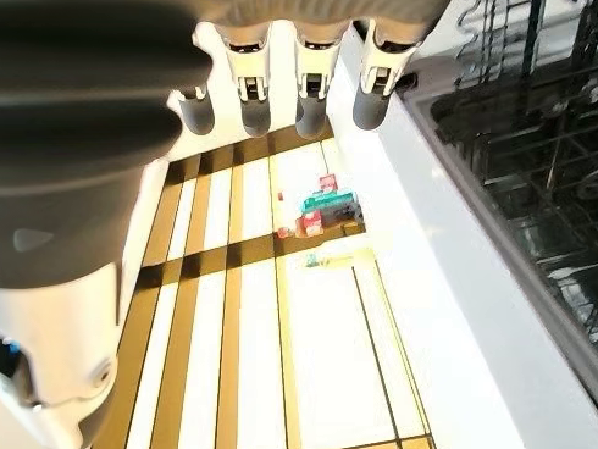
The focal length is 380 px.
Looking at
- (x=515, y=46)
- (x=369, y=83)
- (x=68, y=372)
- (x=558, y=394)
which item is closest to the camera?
(x=68, y=372)

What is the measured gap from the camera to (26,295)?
0.06 metres

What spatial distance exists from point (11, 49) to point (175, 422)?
3.228 feet

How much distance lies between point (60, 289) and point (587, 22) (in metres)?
0.60

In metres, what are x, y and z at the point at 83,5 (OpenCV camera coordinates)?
(-0.027, -0.027, 0.046)

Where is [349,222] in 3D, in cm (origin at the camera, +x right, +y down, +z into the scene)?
(13.0, -0.5, 103.2)

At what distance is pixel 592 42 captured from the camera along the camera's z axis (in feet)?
1.62

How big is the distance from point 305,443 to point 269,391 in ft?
0.43

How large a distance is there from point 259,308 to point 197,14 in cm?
96.4

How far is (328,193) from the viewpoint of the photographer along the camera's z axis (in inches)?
41.57

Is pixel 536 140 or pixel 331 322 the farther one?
pixel 331 322

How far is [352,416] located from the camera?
798mm

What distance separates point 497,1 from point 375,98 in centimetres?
38.4

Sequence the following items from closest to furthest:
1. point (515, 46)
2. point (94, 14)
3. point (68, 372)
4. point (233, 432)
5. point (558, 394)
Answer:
point (94, 14) → point (68, 372) → point (558, 394) → point (515, 46) → point (233, 432)

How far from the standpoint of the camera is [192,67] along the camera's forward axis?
0.207 ft

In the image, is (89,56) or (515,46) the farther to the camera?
(515,46)

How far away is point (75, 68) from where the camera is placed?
1.91 inches

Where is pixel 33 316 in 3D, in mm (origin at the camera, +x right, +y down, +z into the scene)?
(-46, 16, 62)

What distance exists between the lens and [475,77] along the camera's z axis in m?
0.50

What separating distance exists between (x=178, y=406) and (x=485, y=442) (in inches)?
31.61

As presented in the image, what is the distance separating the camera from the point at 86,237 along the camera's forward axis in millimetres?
60

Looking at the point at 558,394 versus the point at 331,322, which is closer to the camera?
the point at 558,394

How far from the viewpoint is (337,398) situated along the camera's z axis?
82.3cm
